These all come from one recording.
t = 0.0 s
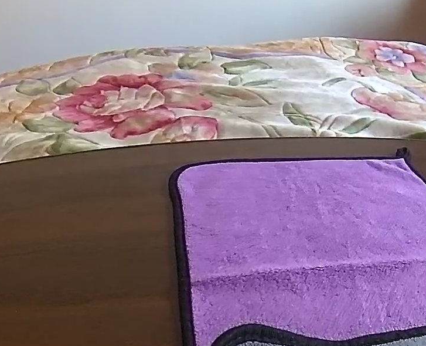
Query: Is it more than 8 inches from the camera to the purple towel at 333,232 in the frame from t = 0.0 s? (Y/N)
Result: Y
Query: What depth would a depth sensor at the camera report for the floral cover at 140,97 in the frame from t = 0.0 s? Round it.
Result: about 28 inches
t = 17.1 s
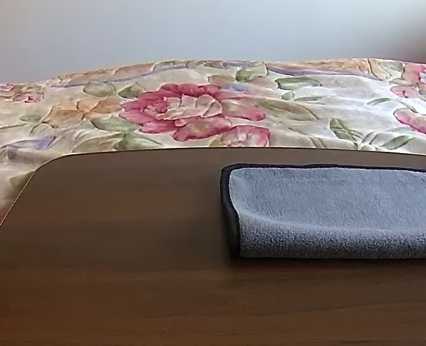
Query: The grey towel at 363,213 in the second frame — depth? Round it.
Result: about 17 inches
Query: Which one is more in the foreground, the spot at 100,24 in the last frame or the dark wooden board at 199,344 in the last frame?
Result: the dark wooden board at 199,344 in the last frame
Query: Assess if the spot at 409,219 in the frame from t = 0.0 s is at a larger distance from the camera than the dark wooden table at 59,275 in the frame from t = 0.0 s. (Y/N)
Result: Y
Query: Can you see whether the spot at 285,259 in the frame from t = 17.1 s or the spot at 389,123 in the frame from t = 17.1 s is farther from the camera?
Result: the spot at 389,123 in the frame from t = 17.1 s
